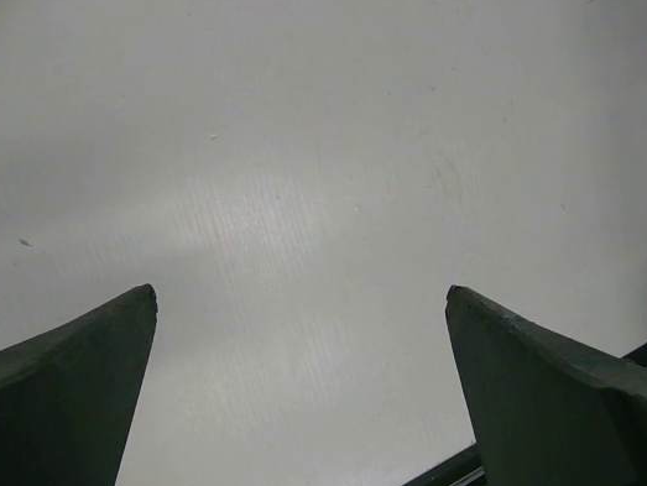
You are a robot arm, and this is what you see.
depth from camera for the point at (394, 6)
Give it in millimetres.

It's 381 millimetres away.

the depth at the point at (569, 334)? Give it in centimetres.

Looks like 46.4 centimetres.

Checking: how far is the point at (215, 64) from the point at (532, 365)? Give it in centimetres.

I'd say 29.7 centimetres.

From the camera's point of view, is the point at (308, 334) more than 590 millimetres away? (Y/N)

N

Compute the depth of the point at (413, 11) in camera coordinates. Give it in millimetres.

389 millimetres from the camera.

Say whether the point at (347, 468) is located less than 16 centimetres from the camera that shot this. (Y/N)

N

